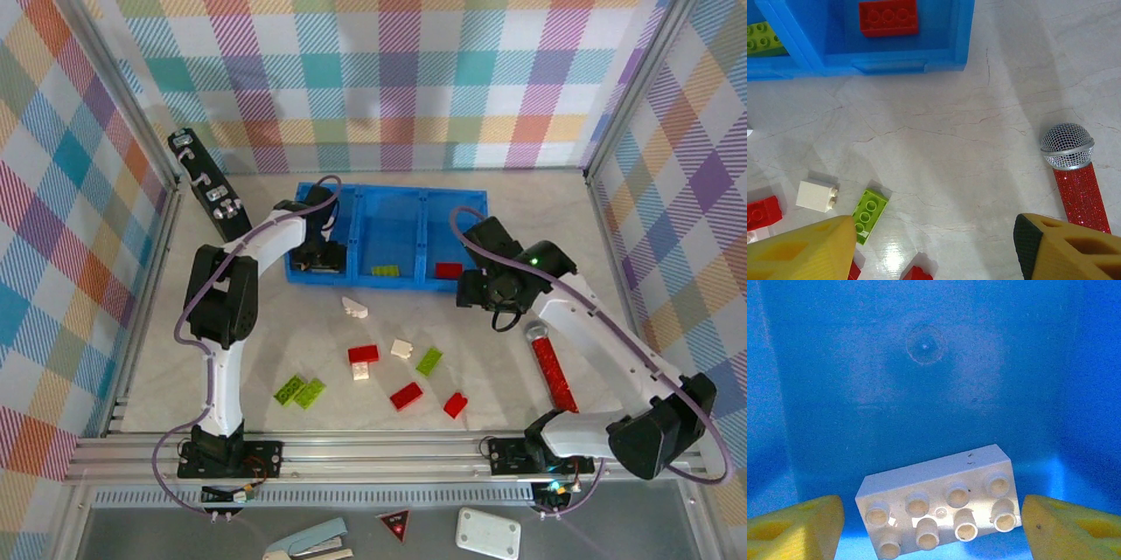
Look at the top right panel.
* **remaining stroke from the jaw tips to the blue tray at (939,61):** 6.5 in
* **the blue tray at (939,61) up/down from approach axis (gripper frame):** up 1.7 in
